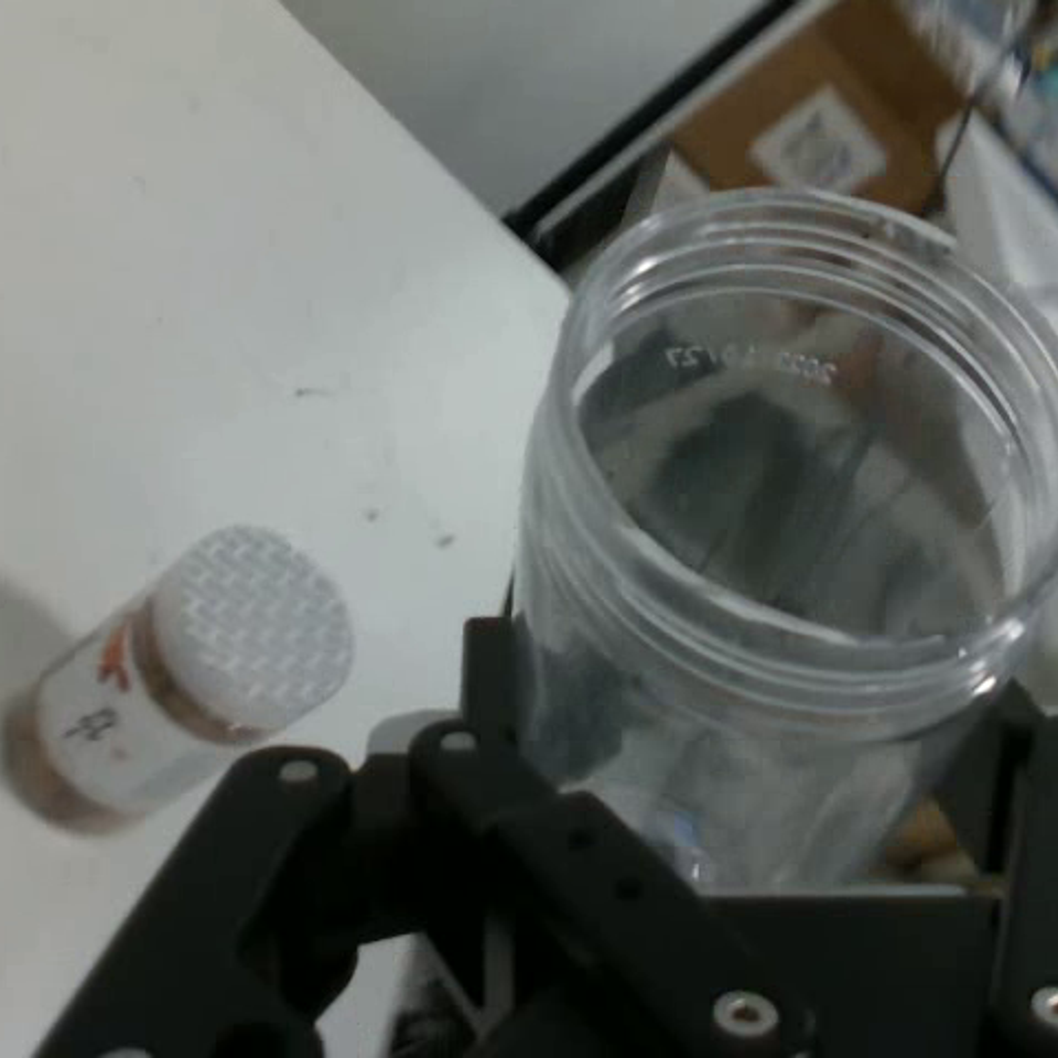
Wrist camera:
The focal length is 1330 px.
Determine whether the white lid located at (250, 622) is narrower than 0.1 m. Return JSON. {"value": true}
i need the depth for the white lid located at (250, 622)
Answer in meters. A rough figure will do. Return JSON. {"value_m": 0.41}
